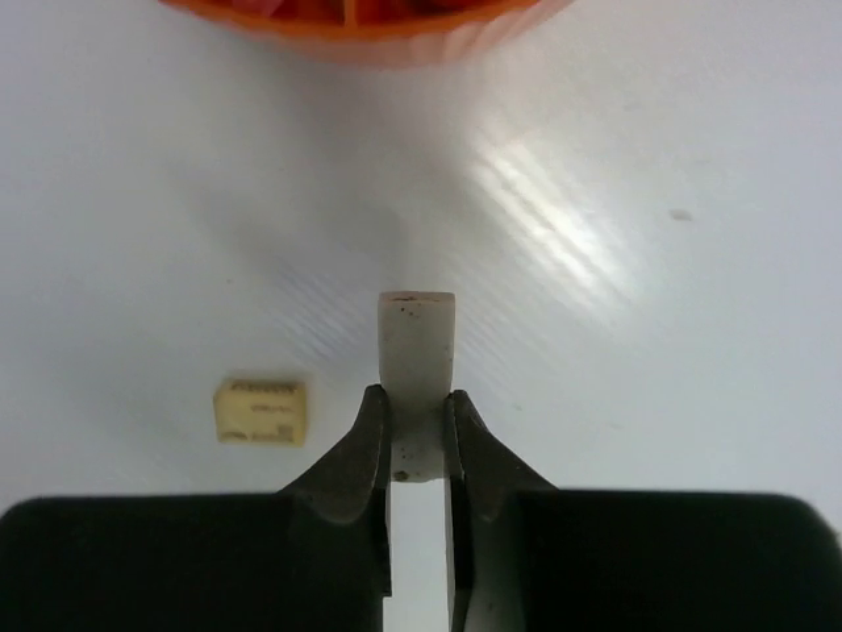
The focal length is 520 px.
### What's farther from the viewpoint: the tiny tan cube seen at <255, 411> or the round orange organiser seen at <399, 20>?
The tiny tan cube.

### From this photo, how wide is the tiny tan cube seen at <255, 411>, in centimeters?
2.3 centimeters.

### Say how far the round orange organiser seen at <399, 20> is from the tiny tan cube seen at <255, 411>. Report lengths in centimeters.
14.0 centimeters.

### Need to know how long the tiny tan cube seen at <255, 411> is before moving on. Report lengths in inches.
1.3 inches.

